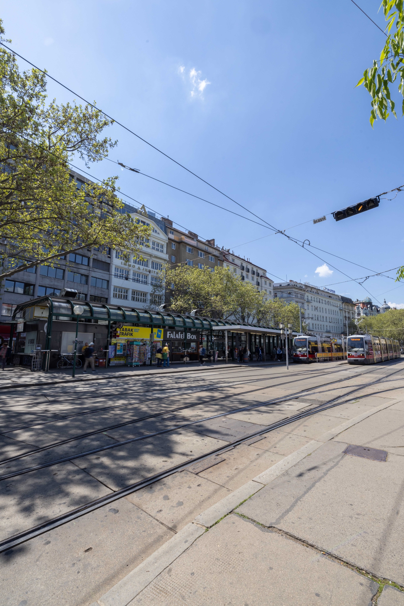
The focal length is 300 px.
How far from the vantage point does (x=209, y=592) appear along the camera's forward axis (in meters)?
2.15

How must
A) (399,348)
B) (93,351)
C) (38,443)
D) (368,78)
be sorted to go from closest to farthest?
1. (368,78)
2. (38,443)
3. (93,351)
4. (399,348)

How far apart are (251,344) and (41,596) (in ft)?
105

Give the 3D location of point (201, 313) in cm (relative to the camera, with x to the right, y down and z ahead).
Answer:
(-2, 135, 3978)

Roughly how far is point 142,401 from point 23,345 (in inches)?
555

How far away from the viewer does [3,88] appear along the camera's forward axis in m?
11.8

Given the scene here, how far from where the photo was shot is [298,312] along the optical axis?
59.0 m

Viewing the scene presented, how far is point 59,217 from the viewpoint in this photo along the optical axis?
539 inches

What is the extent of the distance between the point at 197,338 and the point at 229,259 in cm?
4433

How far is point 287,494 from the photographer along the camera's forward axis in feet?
11.5

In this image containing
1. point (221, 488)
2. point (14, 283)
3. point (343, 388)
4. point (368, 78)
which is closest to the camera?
point (368, 78)

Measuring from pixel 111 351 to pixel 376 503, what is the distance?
18.2m

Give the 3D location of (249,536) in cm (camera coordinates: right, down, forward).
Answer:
(44, 212, 273)

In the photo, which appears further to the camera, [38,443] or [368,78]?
[38,443]

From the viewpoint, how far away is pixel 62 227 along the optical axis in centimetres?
1502

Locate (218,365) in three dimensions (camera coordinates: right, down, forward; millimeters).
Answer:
(1385, 5160, 24828)

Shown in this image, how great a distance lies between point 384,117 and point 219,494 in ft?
15.8

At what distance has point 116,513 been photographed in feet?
10.8

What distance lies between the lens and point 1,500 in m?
3.54

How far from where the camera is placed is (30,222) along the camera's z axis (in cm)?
1602

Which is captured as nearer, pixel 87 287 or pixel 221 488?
pixel 221 488

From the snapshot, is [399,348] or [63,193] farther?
[399,348]

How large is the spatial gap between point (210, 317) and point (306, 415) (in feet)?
106
